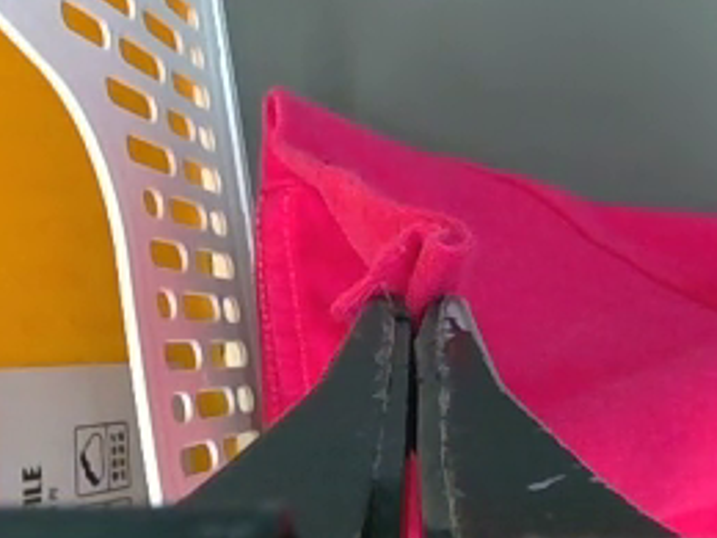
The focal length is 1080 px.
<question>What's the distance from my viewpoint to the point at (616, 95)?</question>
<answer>About 302 mm</answer>
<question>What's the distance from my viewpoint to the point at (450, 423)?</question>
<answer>About 98 mm</answer>
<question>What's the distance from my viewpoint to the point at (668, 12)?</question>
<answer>About 300 mm</answer>
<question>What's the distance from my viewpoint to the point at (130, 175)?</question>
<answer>About 248 mm</answer>
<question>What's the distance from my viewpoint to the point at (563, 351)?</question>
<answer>About 269 mm</answer>
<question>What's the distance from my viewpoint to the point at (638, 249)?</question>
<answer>About 280 mm</answer>
